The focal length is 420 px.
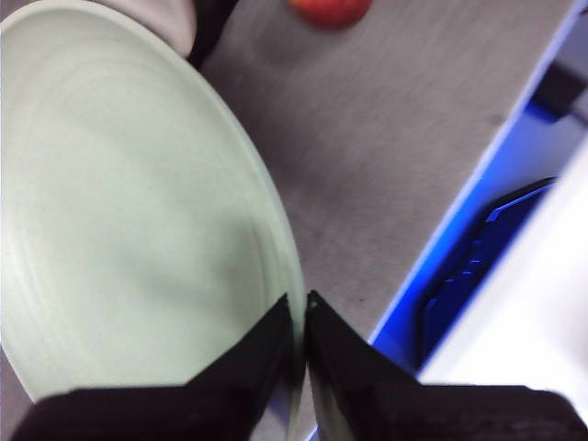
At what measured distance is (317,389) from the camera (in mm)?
102

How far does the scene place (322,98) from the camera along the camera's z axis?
0.363 meters

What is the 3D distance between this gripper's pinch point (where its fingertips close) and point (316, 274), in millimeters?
226

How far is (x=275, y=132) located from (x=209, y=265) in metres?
0.240

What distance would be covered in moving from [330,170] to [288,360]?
0.260 metres

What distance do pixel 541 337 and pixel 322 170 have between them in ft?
0.692

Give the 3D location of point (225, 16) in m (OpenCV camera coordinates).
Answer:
(-0.067, -0.183, 0.373)

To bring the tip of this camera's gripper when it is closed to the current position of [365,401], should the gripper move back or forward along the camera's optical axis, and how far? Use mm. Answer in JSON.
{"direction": "back", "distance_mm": 61}

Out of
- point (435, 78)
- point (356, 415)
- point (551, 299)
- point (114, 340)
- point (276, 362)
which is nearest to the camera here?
point (356, 415)

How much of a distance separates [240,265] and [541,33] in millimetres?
308

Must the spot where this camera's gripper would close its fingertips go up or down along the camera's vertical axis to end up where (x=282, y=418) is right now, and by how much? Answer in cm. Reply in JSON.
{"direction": "down", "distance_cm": 1.8}

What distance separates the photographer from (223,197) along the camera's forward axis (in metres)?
0.139

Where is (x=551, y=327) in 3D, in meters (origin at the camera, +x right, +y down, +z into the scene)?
(0.184, 0.078, 0.308)

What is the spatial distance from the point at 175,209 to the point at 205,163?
2.5cm

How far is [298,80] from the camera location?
37.3 cm

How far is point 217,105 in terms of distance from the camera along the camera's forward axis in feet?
0.391

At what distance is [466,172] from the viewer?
32.2cm

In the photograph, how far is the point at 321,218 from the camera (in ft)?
1.155

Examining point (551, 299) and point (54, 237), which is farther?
point (551, 299)

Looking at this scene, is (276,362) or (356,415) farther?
(276,362)

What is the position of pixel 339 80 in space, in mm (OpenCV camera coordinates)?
(33, -122, 361)

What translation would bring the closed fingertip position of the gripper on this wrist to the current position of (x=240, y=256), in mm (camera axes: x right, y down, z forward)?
(-22, -17, 21)

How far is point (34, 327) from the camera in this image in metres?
0.198

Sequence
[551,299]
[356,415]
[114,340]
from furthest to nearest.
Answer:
[551,299] > [114,340] > [356,415]

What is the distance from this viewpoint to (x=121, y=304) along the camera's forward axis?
7.03 inches

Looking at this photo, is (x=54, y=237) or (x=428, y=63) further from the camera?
(x=428, y=63)

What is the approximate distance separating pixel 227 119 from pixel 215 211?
0.118ft
